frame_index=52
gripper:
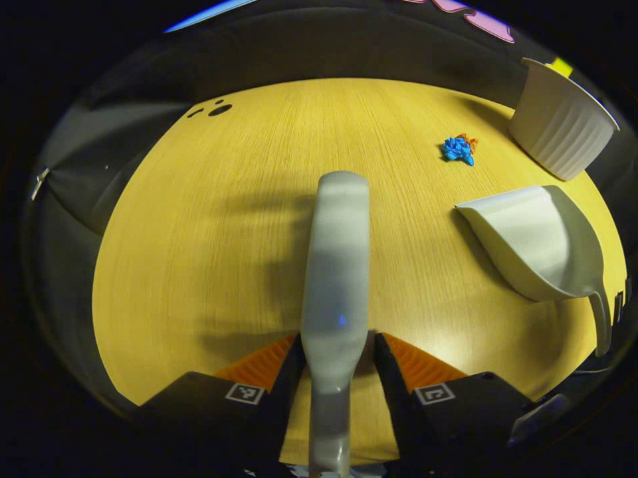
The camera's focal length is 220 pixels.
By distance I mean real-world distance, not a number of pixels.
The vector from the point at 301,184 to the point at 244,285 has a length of 0.124 m.
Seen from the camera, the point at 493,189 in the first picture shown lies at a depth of 0.187 m.
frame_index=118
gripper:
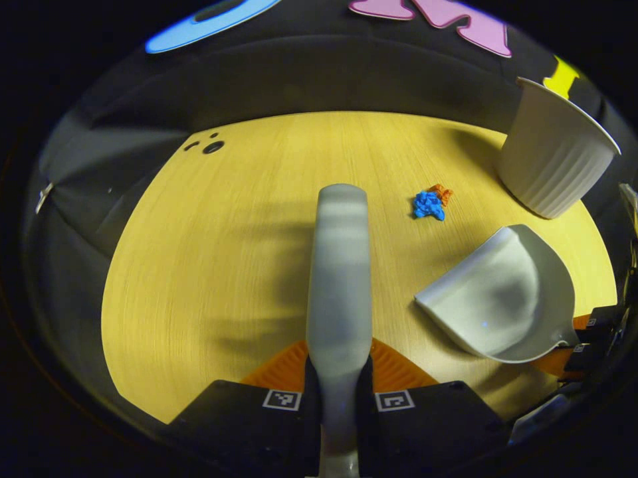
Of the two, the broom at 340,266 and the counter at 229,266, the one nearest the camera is the broom.
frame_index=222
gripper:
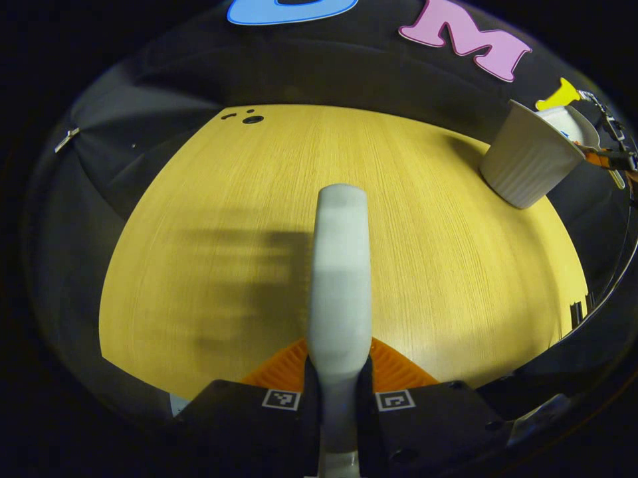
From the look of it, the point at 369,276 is 0.125 m from the camera.
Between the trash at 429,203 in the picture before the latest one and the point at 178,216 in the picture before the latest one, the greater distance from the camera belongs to the point at 178,216 in the picture before the latest one.
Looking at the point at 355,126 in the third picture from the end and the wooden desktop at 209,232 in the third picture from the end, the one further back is the point at 355,126 in the third picture from the end.
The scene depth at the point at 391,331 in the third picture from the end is 0.143 m.
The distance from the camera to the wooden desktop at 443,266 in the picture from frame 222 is 0.248 m.
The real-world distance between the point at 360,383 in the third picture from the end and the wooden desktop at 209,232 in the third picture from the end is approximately 0.207 m.
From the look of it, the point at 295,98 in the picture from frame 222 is 0.502 m from the camera.
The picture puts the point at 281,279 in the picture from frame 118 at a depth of 0.217 m.
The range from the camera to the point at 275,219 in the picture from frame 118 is 0.261 m.
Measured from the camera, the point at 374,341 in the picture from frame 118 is 0.125 m away.
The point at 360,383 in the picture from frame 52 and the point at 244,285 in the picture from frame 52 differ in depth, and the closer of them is the point at 360,383 in the picture from frame 52.
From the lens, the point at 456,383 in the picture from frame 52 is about 0.056 m away.
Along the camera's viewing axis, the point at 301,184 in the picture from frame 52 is 0.210 m out.
